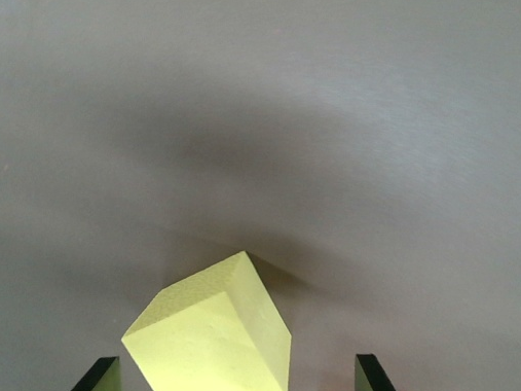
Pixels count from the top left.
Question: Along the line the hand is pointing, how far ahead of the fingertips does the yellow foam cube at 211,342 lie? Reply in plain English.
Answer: Measured along the approach axis, the fingertips are short of the yellow foam cube at 211,342 by 2.3 cm.

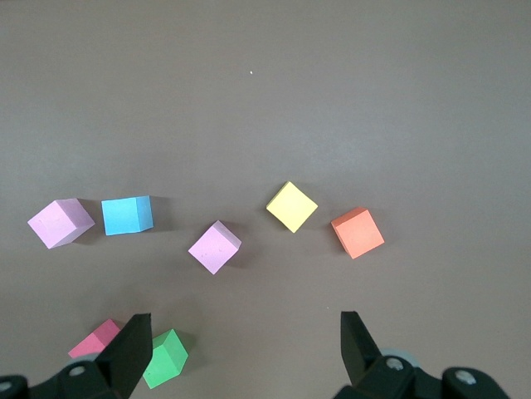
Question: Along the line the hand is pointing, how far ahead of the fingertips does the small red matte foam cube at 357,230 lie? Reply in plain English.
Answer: Measured along the approach axis, the fingertips are short of the small red matte foam cube at 357,230 by 36.3 cm.

